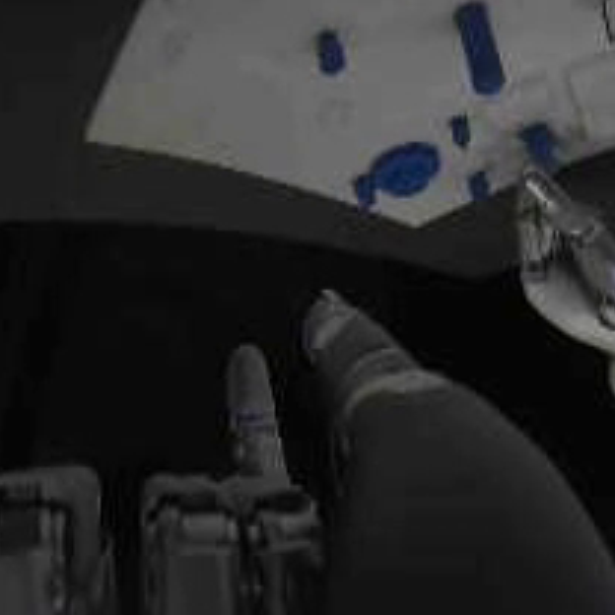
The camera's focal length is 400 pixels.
What distance separates pixel column 359, row 164 from the camera in mm?
355
how far away is pixel column 323, row 140 from the camera in this shot
Measure in mm.
309
What distance separates pixel column 75, row 90 from the camera in mm?
203
Measure pixel column 75, row 90 to pixel column 323, row 140, straight line. Measure in mm.
176
What's the depth of pixel column 199, row 36 in this frame in mm?
190
Is it pixel column 329, row 22 or pixel column 164, row 102 that's farther from the camera?
pixel column 164, row 102
Compute the depth of pixel column 128, row 28 in camera coordinates. Measure in mm.
180
